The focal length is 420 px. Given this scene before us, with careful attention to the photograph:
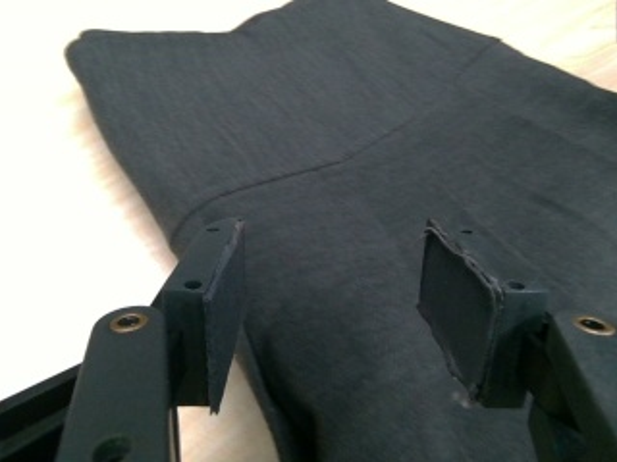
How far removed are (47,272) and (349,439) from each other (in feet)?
0.452

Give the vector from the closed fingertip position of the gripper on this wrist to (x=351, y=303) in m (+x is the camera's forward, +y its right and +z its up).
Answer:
(0.027, 0.007, -0.017)

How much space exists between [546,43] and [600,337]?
0.322m

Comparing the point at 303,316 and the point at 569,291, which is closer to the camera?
the point at 303,316

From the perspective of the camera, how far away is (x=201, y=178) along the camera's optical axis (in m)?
0.177

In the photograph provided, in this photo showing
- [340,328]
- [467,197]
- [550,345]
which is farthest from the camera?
[467,197]

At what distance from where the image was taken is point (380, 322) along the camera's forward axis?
0.134m

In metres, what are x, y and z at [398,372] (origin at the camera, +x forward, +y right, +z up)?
(0.116, 0.025, -0.039)

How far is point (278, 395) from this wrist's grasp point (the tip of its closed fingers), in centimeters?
3.9

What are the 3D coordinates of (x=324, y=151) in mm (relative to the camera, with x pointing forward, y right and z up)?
(200, 8, 38)

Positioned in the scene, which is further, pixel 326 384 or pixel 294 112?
pixel 294 112

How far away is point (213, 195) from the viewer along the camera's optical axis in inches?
6.74

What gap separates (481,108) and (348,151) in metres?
0.093

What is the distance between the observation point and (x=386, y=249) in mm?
169

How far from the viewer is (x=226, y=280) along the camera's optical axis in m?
0.083

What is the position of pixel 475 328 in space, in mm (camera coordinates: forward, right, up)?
(78, 31, -18)

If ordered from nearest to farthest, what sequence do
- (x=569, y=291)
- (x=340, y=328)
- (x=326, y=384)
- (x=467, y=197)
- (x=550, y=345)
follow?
1. (x=550, y=345)
2. (x=326, y=384)
3. (x=340, y=328)
4. (x=569, y=291)
5. (x=467, y=197)

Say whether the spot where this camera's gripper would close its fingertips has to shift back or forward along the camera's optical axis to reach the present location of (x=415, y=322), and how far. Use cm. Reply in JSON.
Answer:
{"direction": "forward", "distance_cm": 2.6}

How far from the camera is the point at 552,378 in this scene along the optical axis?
6.7cm

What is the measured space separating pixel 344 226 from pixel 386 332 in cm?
5.5

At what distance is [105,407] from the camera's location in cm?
5.2

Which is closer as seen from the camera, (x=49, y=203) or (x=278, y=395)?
(x=278, y=395)

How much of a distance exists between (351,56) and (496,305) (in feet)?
0.714

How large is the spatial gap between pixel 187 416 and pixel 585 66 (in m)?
0.341

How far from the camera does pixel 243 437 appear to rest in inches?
5.59

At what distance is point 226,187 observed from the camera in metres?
0.175

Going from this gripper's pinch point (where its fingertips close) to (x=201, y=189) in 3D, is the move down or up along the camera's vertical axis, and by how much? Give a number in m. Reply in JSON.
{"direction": "up", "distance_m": 0.025}
